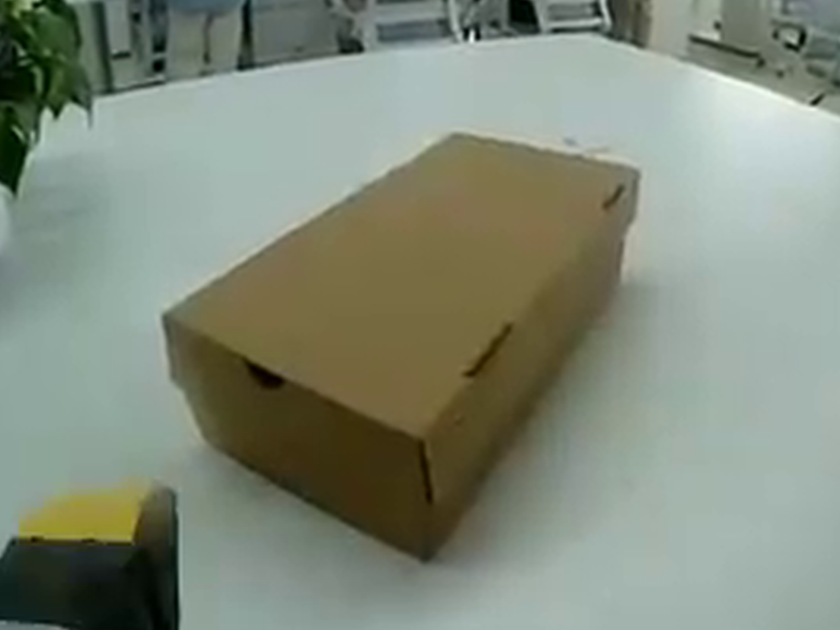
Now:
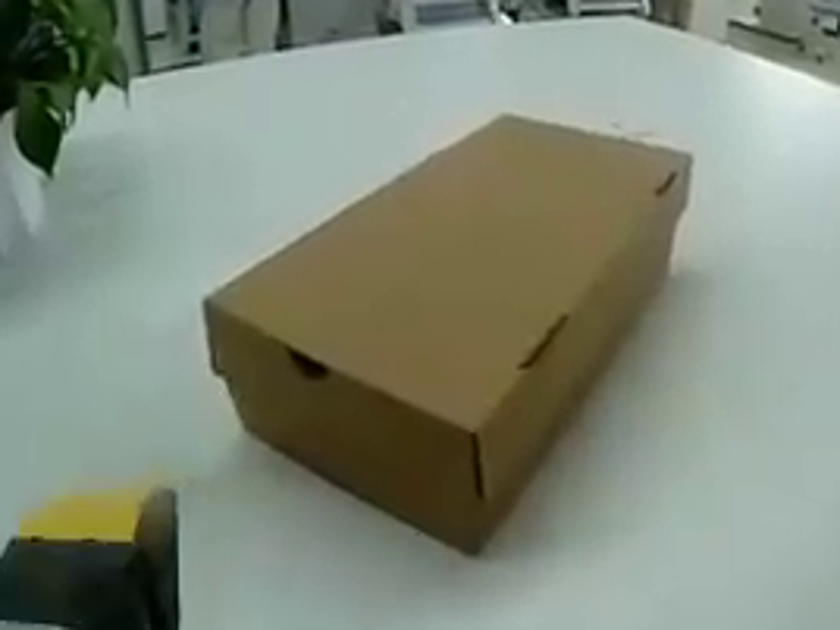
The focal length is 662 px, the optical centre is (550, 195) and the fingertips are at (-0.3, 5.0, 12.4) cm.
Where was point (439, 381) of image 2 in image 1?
[388, 390]
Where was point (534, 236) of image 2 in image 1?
[482, 251]
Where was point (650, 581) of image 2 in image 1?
[601, 585]
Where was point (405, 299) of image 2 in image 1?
[356, 312]
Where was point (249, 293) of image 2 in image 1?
[206, 307]
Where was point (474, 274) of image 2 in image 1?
[423, 287]
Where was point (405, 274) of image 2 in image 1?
[356, 288]
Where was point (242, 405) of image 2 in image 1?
[200, 415]
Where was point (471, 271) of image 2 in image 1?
[420, 284]
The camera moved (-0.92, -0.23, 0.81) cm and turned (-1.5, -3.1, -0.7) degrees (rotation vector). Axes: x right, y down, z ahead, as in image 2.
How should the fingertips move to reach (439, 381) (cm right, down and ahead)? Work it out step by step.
In image 1: (388, 390)
Lens distortion: too large to triangulate
Depth by eye ~ 24.9 cm
Right of the camera ~ -4.3 cm
Down from the camera ~ 7.3 cm
From the fingertips = (right, down, depth) - fingertips = (-4.3, 7.3, 24.9) - (-0.3, 5.0, 12.4) = (-4.0, 2.3, 12.5) cm
Between the fingers? no
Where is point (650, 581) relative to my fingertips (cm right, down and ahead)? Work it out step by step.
In image 1: (601, 585)
Lens distortion: too large to triangulate
Depth by eye ~ 26.0 cm
Right of the camera ~ 4.5 cm
Down from the camera ~ 17.4 cm
From the fingertips = (right, down, depth) - fingertips = (4.5, 17.4, 26.0) - (-0.3, 5.0, 12.4) = (4.8, 12.4, 13.6) cm
Between the fingers? no
